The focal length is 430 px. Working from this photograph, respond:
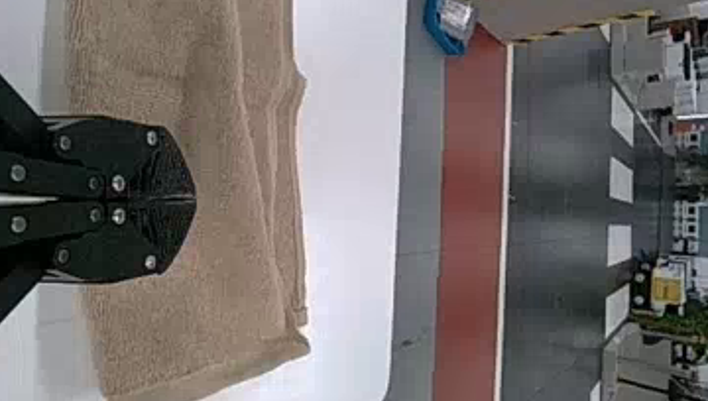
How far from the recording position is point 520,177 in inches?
123.36

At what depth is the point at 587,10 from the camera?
2.31 m

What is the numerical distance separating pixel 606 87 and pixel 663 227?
8.33m

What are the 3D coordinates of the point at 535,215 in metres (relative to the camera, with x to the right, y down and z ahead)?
(1.430, 0.116, 3.421)

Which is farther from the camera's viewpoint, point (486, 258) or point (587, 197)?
point (587, 197)

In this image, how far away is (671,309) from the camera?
7.20 m

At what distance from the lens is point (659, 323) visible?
712.0 cm

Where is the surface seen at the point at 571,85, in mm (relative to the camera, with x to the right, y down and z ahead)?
(2103, -1118, 4199)

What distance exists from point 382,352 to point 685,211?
15.51 meters

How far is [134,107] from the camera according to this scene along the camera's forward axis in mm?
252

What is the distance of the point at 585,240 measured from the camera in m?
4.77

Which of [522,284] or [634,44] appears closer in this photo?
[522,284]

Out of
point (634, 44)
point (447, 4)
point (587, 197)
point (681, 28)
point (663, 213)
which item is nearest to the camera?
point (447, 4)

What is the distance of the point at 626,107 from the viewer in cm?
677.7

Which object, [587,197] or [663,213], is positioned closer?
[587,197]

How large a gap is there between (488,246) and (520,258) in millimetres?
606

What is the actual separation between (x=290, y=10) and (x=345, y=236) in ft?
0.66

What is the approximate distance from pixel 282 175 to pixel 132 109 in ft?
0.40

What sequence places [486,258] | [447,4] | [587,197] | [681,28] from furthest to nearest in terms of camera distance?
1. [681,28]
2. [587,197]
3. [486,258]
4. [447,4]

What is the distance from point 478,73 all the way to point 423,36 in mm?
636

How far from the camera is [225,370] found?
0.30 meters

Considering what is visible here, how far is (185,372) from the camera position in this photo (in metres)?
0.28

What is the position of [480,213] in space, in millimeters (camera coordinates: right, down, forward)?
(756, 76, 2593)
